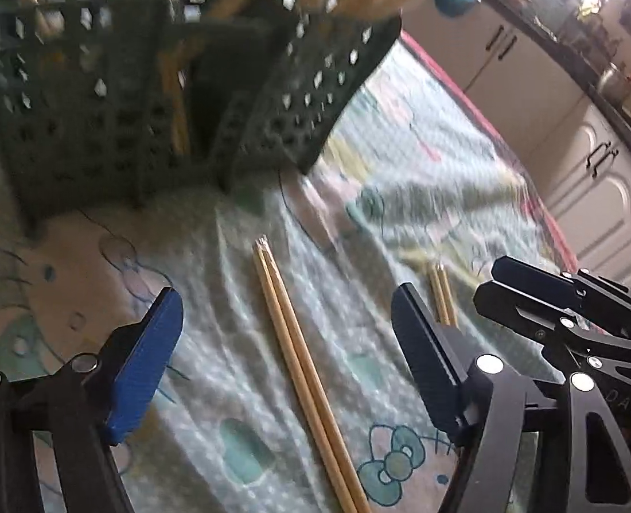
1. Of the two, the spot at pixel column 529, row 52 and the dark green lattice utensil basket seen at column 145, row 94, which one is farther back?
spot at pixel column 529, row 52
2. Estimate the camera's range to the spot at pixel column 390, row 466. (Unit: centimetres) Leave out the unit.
13.7
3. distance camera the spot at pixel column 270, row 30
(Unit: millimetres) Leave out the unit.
114
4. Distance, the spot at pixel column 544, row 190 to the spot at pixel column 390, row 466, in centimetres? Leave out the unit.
131.5
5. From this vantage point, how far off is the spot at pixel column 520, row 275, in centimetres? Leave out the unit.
17.1
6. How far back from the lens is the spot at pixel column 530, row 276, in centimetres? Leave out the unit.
16.8
